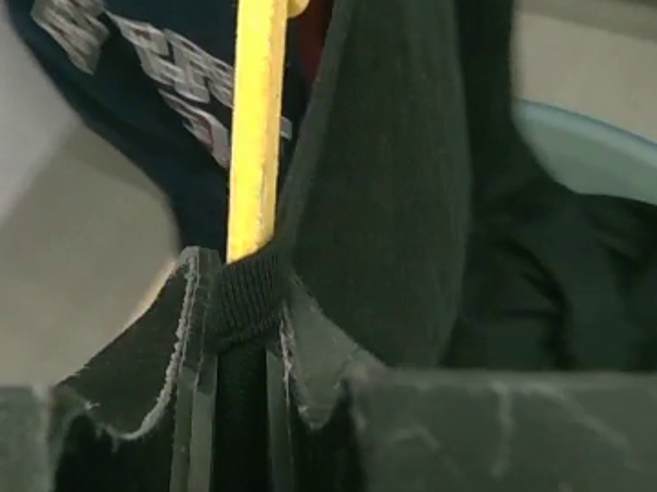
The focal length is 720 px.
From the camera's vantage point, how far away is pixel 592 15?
0.720 metres

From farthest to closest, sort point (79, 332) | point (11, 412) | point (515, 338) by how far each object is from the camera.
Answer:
point (79, 332), point (515, 338), point (11, 412)

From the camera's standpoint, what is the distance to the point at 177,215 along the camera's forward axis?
2.051ft

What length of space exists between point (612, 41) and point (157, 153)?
448 millimetres

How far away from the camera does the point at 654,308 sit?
530 millimetres

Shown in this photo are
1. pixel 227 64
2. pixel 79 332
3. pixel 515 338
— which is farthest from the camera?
pixel 79 332

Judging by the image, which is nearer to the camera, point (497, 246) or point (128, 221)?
point (497, 246)

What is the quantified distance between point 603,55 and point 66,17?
49.7cm

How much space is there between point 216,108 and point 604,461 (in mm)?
491

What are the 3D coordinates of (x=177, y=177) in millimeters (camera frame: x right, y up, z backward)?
(-136, 62, -634)

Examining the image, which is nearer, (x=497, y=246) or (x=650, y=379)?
(x=650, y=379)

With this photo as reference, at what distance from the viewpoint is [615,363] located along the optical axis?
517mm

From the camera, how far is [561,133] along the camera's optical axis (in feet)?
1.955

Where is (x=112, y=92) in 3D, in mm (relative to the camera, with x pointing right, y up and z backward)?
(-175, 125, -559)

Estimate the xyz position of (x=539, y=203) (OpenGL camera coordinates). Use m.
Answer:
(0.150, 0.032, -0.531)

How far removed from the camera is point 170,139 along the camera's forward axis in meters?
0.611

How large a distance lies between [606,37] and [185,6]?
1.494 feet

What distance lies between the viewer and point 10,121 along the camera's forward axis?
75.0 centimetres

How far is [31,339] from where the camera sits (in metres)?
0.715

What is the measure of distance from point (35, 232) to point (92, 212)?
71mm

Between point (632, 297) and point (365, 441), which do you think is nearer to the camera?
point (365, 441)

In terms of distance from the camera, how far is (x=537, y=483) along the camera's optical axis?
3.4 cm

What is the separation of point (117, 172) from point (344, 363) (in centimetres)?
73.9
